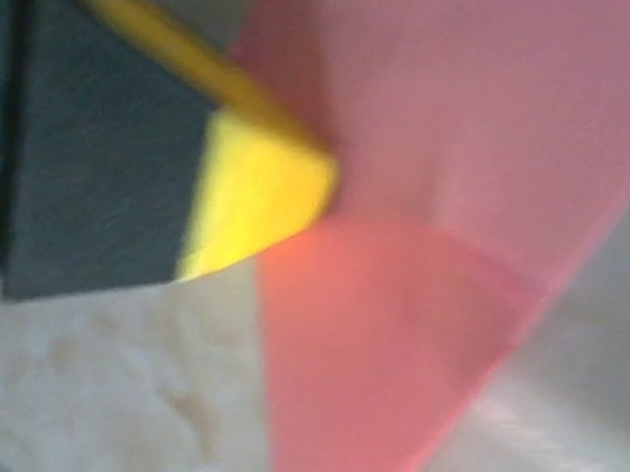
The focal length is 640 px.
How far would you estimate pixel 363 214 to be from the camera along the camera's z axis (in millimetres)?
145

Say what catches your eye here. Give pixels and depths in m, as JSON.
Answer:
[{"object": "paper", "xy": [529, 78], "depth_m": 0.123}]

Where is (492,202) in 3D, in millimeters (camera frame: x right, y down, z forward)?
(35, -7, 128)

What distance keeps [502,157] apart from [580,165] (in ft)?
0.049

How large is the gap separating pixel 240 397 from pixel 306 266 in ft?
0.143

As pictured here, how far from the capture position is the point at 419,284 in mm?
138

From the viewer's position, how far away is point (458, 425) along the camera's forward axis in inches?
5.32

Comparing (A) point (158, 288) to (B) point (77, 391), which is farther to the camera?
(B) point (77, 391)

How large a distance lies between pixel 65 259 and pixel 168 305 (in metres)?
0.066

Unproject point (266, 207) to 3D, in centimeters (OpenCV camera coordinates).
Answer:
(-1.0, -0.6, 13.0)

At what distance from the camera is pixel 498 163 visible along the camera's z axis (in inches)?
5.00

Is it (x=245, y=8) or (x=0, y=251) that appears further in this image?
(x=245, y=8)

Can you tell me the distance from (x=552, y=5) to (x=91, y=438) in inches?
7.25

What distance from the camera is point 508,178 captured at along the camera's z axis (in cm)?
12.6

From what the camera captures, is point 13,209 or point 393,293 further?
point 393,293

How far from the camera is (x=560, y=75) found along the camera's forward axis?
11.9 cm

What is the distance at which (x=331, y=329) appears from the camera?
15.2 cm

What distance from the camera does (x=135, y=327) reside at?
0.630 ft
